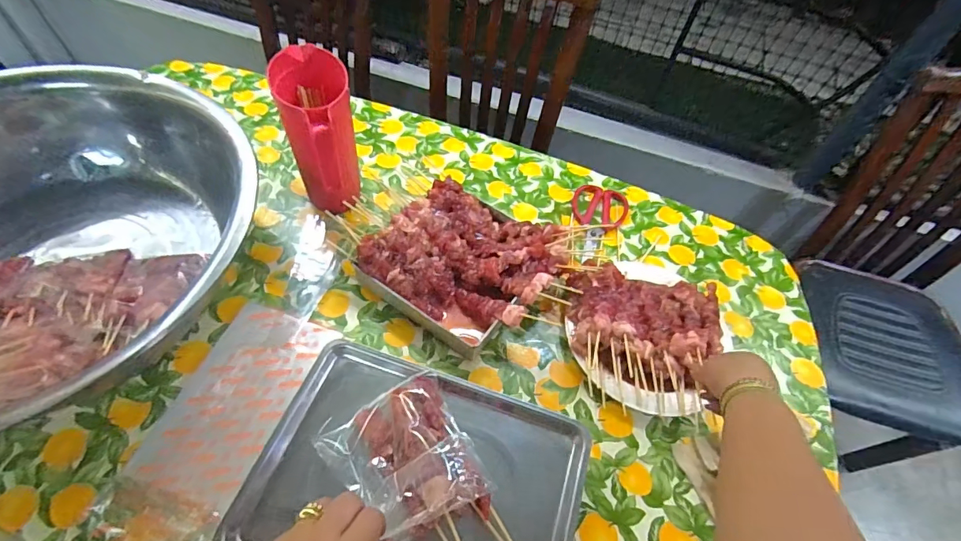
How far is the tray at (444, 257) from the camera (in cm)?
73.1
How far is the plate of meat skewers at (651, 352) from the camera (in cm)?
67.9
